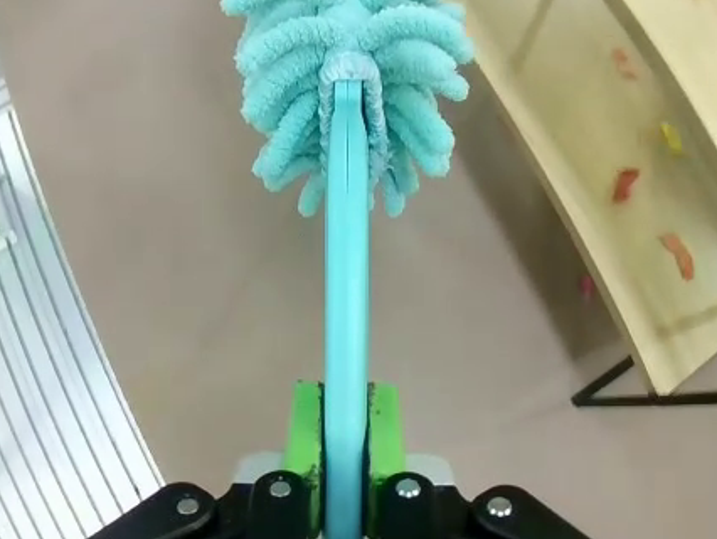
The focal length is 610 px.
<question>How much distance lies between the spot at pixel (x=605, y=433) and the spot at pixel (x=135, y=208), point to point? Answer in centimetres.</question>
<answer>52 cm</answer>
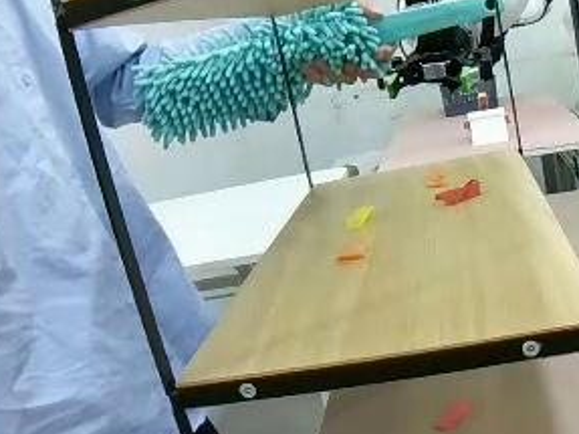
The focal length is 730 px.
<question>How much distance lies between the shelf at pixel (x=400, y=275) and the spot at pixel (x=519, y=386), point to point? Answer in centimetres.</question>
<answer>22 cm</answer>
